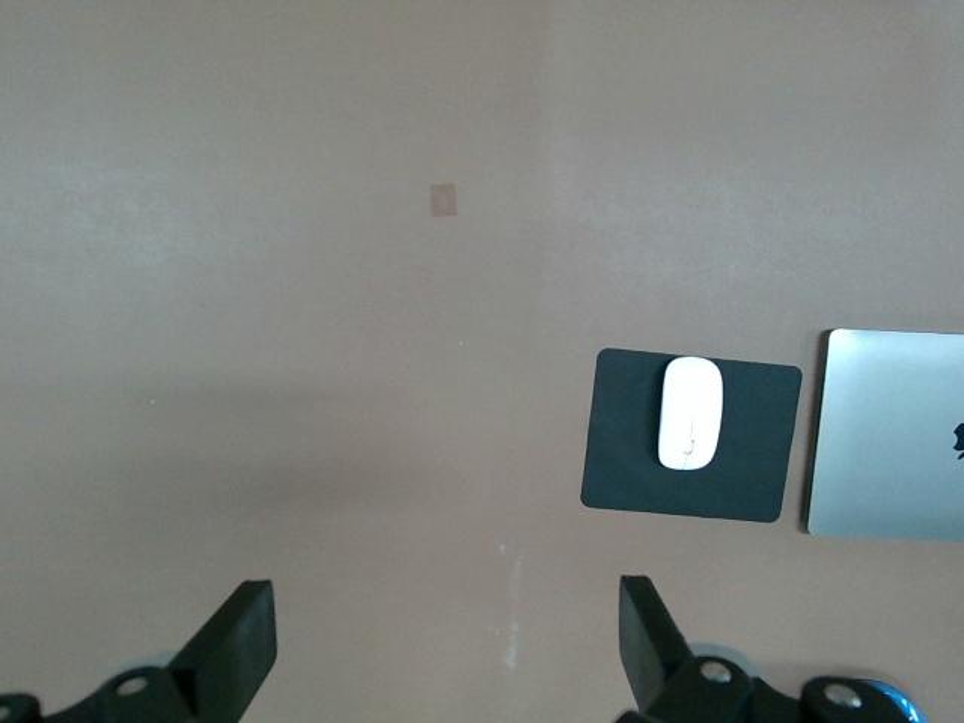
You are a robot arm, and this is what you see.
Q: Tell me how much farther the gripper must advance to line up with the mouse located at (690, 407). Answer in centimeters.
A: Close to 40 centimeters.
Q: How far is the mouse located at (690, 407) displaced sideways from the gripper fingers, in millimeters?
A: 206 millimeters right.
